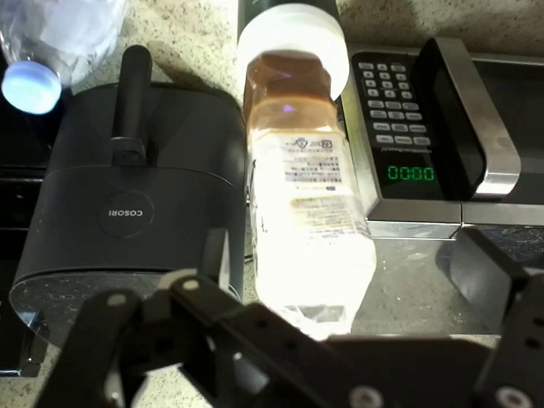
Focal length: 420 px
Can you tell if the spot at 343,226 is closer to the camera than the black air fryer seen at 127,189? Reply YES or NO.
YES

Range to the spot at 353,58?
Depth: 47.5 centimeters.

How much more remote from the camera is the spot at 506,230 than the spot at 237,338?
By about 29.0 centimeters.

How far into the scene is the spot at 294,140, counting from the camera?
The camera is 23.5 centimeters from the spot at 294,140.

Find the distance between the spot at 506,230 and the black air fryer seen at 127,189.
That's roughly 38.2 centimeters.

